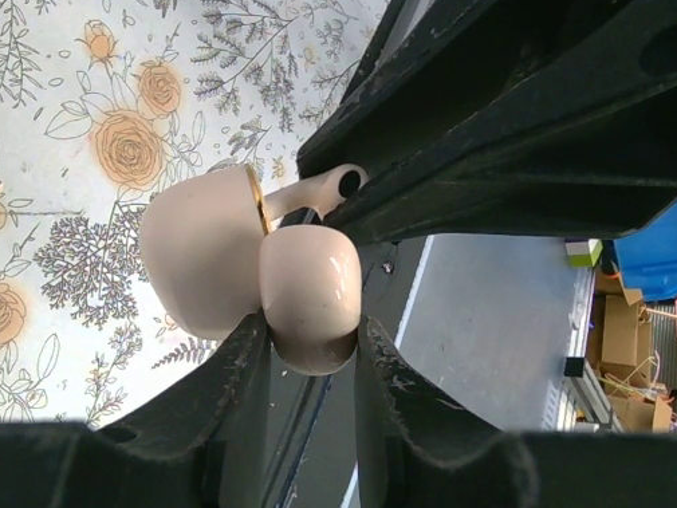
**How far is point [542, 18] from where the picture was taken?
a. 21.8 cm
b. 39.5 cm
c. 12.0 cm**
c. 12.0 cm

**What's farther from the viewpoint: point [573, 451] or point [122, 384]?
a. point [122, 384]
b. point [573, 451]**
a. point [122, 384]

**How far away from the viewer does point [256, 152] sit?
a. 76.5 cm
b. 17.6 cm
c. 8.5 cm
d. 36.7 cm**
d. 36.7 cm

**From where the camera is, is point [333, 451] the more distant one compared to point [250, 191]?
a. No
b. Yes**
b. Yes

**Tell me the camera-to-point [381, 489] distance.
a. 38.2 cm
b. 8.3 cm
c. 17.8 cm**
b. 8.3 cm

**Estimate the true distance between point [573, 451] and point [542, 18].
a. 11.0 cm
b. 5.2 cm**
a. 11.0 cm

